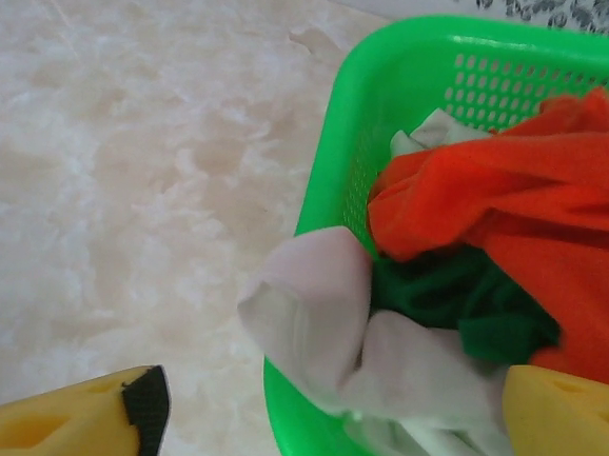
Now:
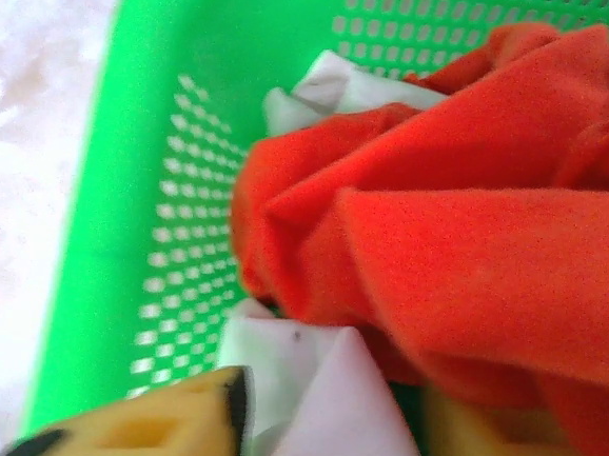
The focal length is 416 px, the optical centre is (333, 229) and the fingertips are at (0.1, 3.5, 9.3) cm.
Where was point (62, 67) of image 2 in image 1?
[307, 117]
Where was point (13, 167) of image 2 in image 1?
[276, 175]
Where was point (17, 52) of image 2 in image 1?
[279, 106]
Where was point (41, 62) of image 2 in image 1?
[294, 113]
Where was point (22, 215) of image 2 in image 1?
[281, 205]
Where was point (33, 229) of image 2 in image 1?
[288, 213]
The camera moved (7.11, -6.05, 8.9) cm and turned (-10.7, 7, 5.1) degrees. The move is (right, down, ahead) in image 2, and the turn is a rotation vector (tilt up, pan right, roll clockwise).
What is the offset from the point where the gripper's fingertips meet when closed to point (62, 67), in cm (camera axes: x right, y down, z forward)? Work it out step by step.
Same point in image 1: (307, 117)
Lens distortion: small
With the camera's turn undone = (307, 117) rotated by (10.7, -7, -5.1) degrees = (237, 31)
Parallax in x = 237 − 62 = 175 px
Pixels from centre = 237 − 333 = -96 px
Depth = (focal length × move right − pixels from centre × move ahead) / parallax = (416 × 7.11 − (-96) × 8.9) / 175 = (2957.76 − (-854.4)) / 175 = 3812.16 / 175 = 21.8 cm
Right of the camera ≈ -14.4 cm
Down from the camera ≈ -8.6 cm
From the fingertips = (right, down, depth) − fingertips = (-14.4, -8.6, 21.8) − (0.1, 3.5, 9.3) = (-14.5, -12.1, 12.5) cm
Between the fingers? no
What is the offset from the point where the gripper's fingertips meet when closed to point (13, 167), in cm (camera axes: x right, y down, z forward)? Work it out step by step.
Same point in image 1: (276, 175)
Lens distortion: small
With the camera's turn undone = (276, 175) rotated by (10.7, -7, -5.1) degrees = (211, 99)
Parallax in x = 211 − 13 = 198 px
Pixels from centre = 211 − 333 = -122 px
Depth = (focal length × move right − pixels from centre × move ahead) / parallax = (416 × 7.11 − (-122) × 8.9) / 198 = (2957.76 − (-1085.8)) / 198 = 4043.56 / 198 = 20.4 cm
Right of the camera ≈ -15.9 cm
Down from the camera ≈ -3.1 cm
From the fingertips = (right, down, depth) − fingertips = (-15.9, -3.1, 20.4) − (0.1, 3.5, 9.3) = (-16.0, -6.6, 11.1) cm
Between the fingers? no
